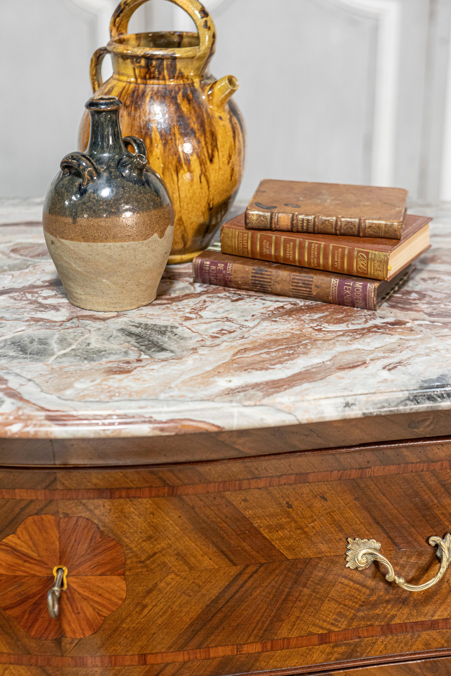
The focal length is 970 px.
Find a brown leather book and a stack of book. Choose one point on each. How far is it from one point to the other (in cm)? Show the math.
Brown leather book: pixel (294, 280), depth ≈ 91.4 cm
Stack of book: pixel (318, 244), depth ≈ 90.0 cm
Difference across the image ≈ 3.9 cm
Depth difference = 91.4 − 90.0 = 1.4 cm
Straight-line distance = √(difference across the image² + depth difference²) = √(3.9² + 1.4²) = 4.1 cm
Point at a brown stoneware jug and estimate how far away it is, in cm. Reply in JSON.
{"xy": [107, 217], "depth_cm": 82.5}
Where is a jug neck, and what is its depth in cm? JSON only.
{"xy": [105, 127], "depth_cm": 84.1}
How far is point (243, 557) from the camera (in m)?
0.779
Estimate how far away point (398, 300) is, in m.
0.922
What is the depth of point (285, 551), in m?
0.782
